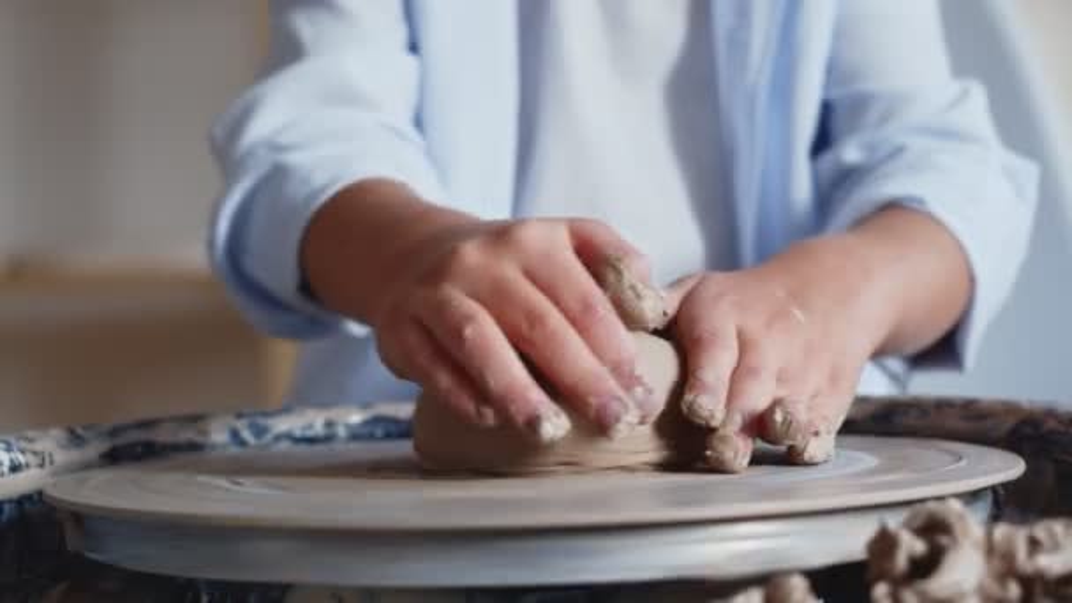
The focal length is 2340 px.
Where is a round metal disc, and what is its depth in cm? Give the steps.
Location: (505, 513)
Opposite edges: (74, 528), (1019, 471)
Size in the image = sqrt((1019 - 74)**2 + (528 - 471)**2) = 947 px
True size ~ 26.9 cm
Distance = focal length * true size / size in the image = 2340 * 26.9 / 947 = 66.5 cm
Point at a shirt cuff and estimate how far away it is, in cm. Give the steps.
Location: (284, 221)
Opposite edges: (235, 302), (385, 136)
Size in the image = sqrt((385 - 235)**2 + (302 - 136)**2) = 224 px
True size ~ 9.3 cm
Distance = focal length * true size / size in the image = 2340 * 9.3 / 224 = 97.2 cm
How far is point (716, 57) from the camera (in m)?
1.076
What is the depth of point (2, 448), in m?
0.814
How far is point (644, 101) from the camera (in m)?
1.096
